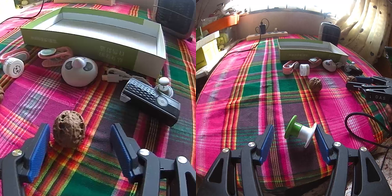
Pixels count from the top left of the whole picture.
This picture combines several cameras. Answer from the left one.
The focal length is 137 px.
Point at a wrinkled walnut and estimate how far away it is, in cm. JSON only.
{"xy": [69, 131], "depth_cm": 10.2}
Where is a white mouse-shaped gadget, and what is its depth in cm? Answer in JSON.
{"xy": [80, 74], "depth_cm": 15.9}
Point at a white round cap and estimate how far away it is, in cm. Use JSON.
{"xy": [14, 67], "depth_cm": 16.8}
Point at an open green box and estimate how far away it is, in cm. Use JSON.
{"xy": [80, 42], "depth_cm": 18.6}
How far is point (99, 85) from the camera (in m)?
0.17
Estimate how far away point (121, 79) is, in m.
0.16
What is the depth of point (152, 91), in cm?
12.8
